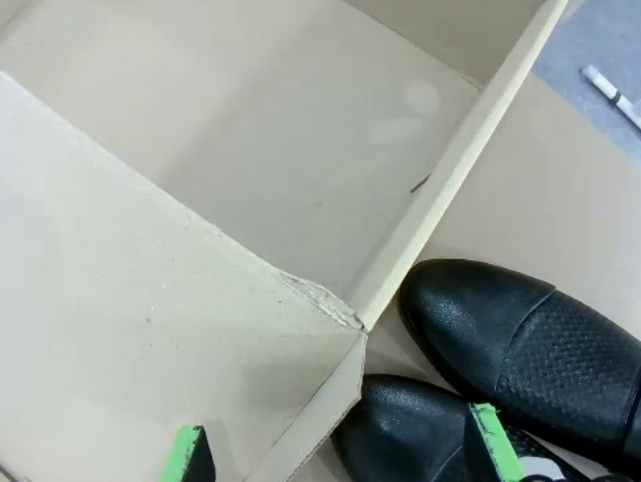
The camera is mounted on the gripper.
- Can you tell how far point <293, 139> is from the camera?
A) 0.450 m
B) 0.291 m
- B
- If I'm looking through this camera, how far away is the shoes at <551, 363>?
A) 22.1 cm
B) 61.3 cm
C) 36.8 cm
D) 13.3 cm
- A
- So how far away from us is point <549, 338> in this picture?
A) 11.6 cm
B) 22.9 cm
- B
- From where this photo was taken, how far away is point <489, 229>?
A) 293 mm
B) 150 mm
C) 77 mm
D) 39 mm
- A
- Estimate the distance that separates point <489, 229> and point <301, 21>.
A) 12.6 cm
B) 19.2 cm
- B
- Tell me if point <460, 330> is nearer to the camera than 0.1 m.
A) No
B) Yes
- A
